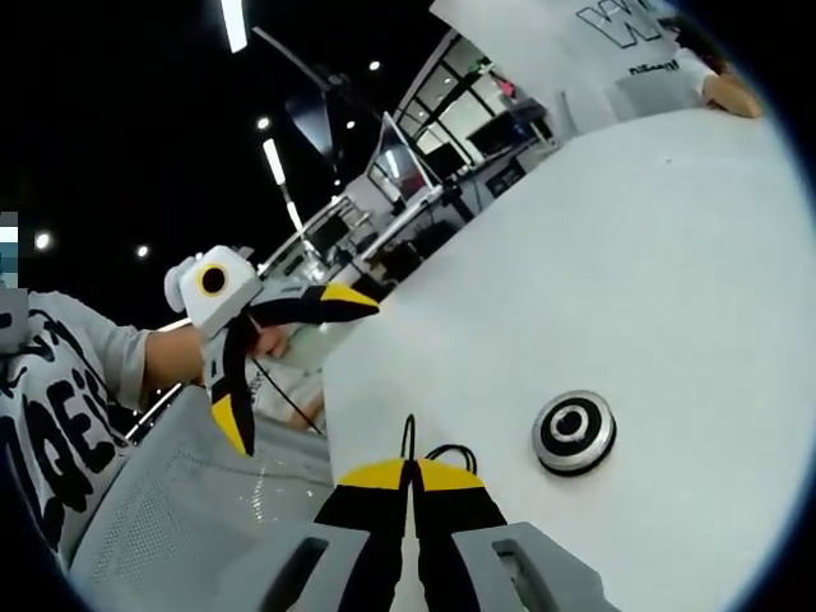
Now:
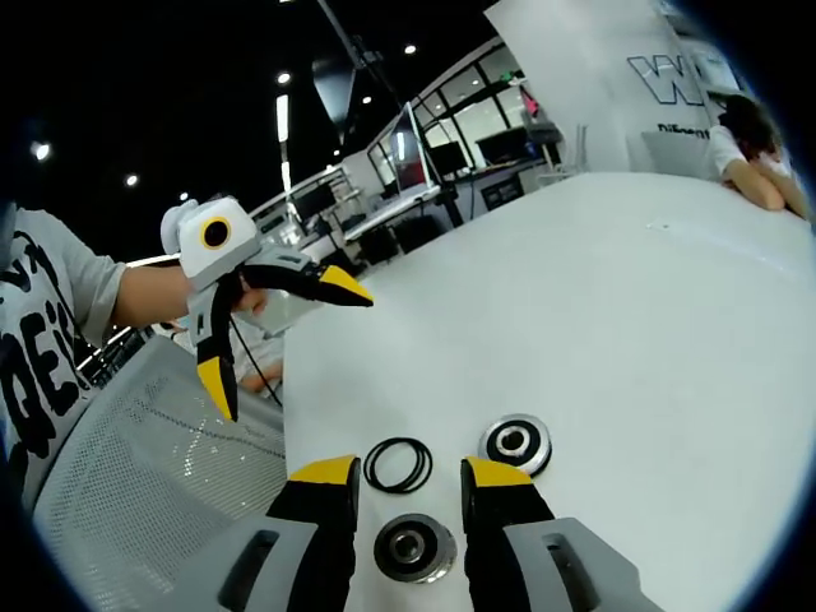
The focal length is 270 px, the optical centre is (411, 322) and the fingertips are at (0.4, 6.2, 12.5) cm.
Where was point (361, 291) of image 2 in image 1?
[364, 300]
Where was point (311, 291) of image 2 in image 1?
[317, 315]
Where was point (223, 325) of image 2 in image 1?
[237, 366]
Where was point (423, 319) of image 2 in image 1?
[451, 319]
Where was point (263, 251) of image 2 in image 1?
[266, 289]
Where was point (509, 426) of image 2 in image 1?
[563, 407]
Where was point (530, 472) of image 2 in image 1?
[595, 456]
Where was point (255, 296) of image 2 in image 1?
[273, 335]
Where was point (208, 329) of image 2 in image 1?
[220, 372]
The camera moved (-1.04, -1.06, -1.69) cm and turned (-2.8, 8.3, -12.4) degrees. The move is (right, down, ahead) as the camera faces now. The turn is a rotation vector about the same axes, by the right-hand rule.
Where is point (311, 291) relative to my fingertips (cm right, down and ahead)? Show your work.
Same point in image 1: (317, 315)
Lens distortion: too large to triangulate
Depth by eye ≈ 20.6 cm
Right of the camera ≈ -8.0 cm
Down from the camera ≈ -2.5 cm
Offset = (right, down, depth) - fingertips = (-8.0, -2.5, 20.6) - (0.4, 6.2, 12.5) = (-8.4, -8.7, 8.1) cm
Between the fingers? no
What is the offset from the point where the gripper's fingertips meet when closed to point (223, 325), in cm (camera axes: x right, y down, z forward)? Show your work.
Same point in image 1: (237, 366)
Lens distortion: too large to triangulate
Depth by eye ≈ 17.9 cm
Right of the camera ≈ -15.0 cm
Down from the camera ≈ 0.2 cm
Offset = (right, down, depth) - fingertips = (-15.0, 0.2, 17.9) - (0.4, 6.2, 12.5) = (-15.4, -6.0, 5.4) cm
Between the fingers? no
